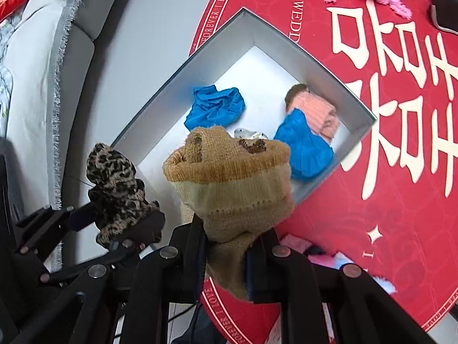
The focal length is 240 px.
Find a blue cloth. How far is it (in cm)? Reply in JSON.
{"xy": [212, 108], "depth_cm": 30.9}
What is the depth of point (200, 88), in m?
0.315
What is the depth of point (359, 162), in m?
0.293
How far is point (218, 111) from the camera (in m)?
0.309
